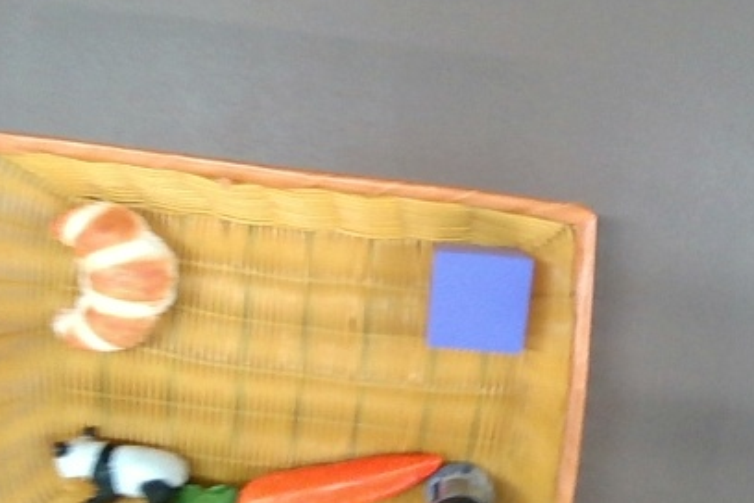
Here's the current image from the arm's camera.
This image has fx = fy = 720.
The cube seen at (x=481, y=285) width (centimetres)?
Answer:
6.1
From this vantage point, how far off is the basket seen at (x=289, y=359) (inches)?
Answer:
20.1
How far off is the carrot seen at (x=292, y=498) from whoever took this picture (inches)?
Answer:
19.2
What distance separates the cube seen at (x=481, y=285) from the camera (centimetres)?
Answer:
44.2
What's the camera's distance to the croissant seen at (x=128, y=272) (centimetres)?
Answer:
45.0
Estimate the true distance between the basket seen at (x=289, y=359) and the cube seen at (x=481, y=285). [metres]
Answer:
0.160
